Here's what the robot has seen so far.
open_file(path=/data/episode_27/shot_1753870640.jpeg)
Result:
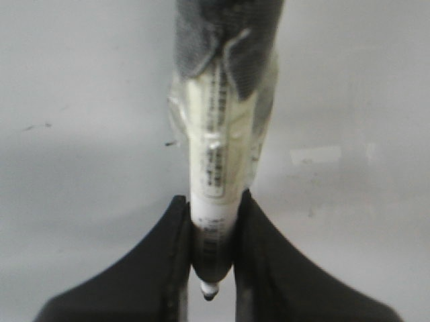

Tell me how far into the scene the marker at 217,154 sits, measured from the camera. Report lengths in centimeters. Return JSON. {"estimate_cm": 8.1}
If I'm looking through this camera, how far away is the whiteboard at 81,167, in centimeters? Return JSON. {"estimate_cm": 11.4}
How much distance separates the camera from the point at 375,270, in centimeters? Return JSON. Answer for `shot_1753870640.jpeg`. {"estimate_cm": 15.8}
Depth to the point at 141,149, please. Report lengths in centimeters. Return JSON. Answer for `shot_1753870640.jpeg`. {"estimate_cm": 11.2}
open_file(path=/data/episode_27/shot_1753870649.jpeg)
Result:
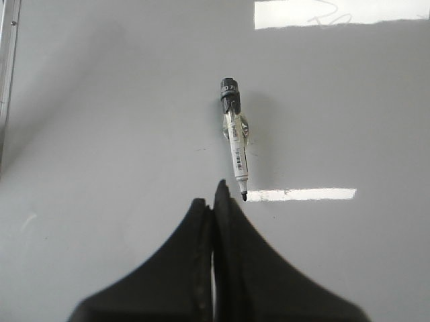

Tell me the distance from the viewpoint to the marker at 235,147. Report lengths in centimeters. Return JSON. {"estimate_cm": 34.8}
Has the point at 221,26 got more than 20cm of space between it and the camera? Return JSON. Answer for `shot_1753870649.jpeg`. {"estimate": true}
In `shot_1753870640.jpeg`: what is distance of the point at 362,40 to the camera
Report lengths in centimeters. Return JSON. {"estimate_cm": 9.3}
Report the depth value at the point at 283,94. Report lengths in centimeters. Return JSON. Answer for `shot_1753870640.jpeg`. {"estimate_cm": 10.2}
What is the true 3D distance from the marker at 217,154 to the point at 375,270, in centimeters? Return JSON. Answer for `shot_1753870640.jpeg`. {"estimate_cm": 12.1}
